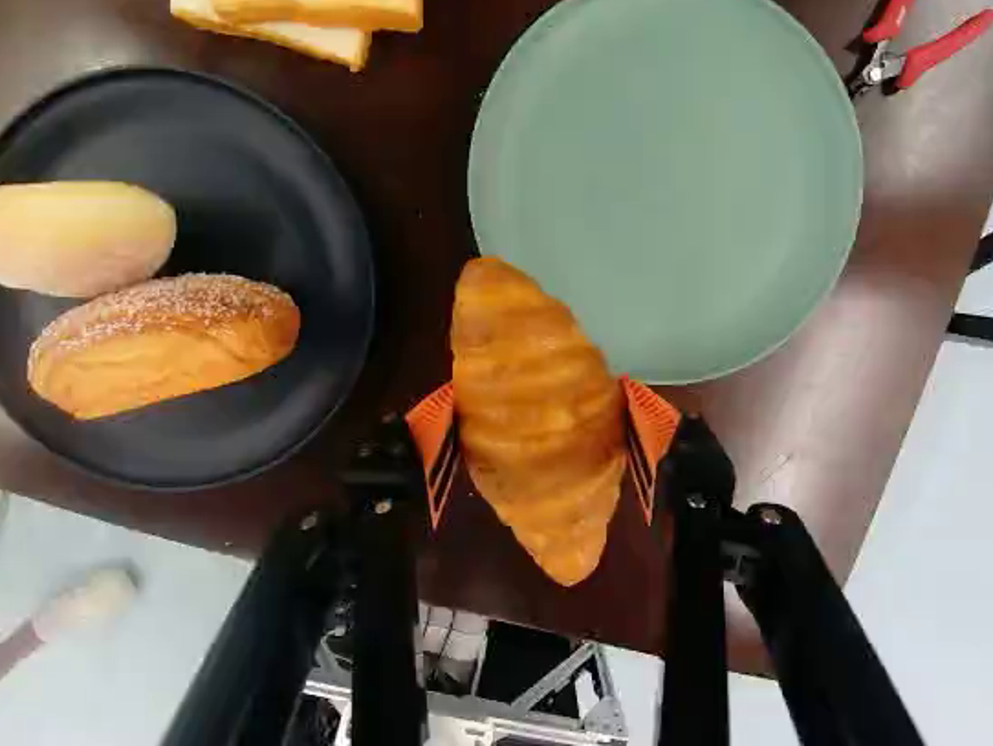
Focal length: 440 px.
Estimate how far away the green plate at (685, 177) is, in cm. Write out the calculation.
Real size ≈ 25.9 cm
Edge pixels: (524, 34), (821, 298)
Apparent size = √((821 − 524)² + (298 − 34)²) = 397 px
Distance from the camera = focal length × real size / apparent size = 440 × 25.9 / 397 = 28.7 cm
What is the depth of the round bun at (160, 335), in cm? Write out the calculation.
Real size ≈ 6.4 cm
Edge pixels: (147, 283), (177, 396)
Apparent size = √((177 − 147)² + (396 − 283)²) = 117 px
Distance from the camera = focal length × real size / apparent size = 440 × 6.4 / 117 = 24.1 cm
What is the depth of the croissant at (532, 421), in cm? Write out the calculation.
Real size ≈ 5.9 cm
Edge pixels: (460, 425), (621, 417)
Apparent size = √((621 − 460)² + (425 − 417)²) = 161 px
Distance from the camera = focal length × real size / apparent size = 440 × 5.9 / 161 = 16.1 cm
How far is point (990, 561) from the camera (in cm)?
120.2
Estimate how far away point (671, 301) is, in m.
0.30
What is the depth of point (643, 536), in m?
0.32
